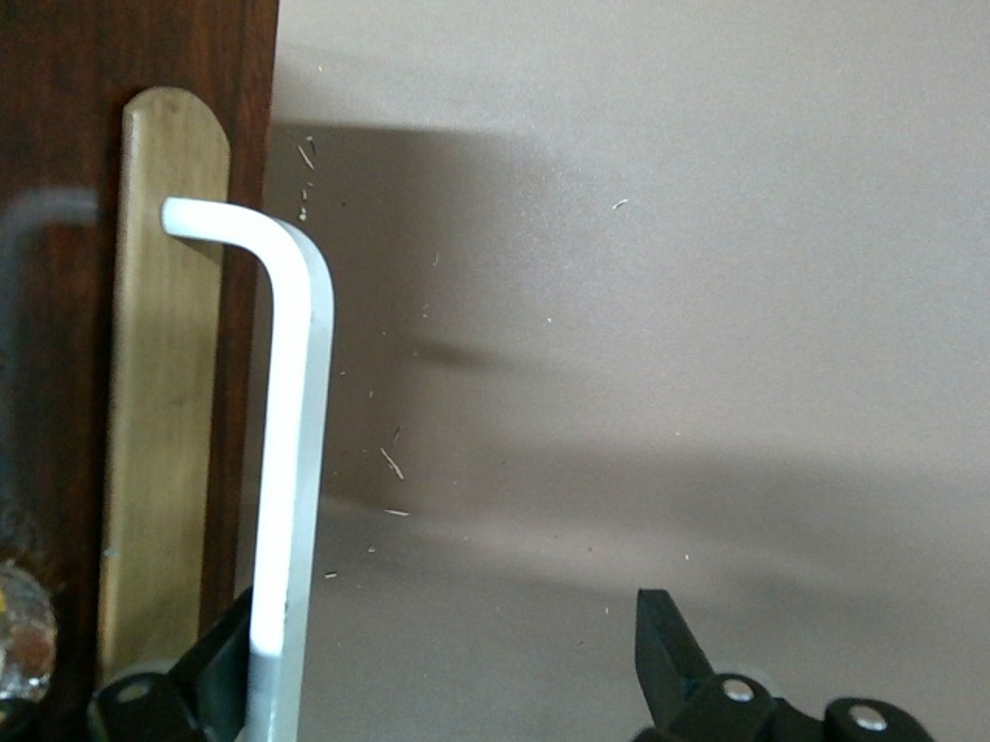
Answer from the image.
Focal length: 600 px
* **lateral and vertical gripper move to the white handle seen at (294, 262):** 27 mm to the left, 88 mm up
* **range to the white handle seen at (294, 262):** 109 mm
